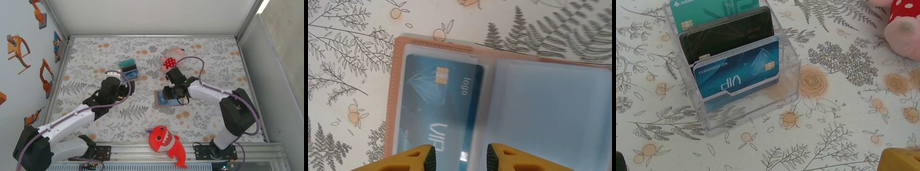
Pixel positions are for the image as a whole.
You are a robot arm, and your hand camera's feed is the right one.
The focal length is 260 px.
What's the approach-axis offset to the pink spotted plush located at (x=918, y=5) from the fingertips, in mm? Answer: About 233 millimeters
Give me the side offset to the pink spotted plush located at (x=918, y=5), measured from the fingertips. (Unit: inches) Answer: Right by 7.7 inches
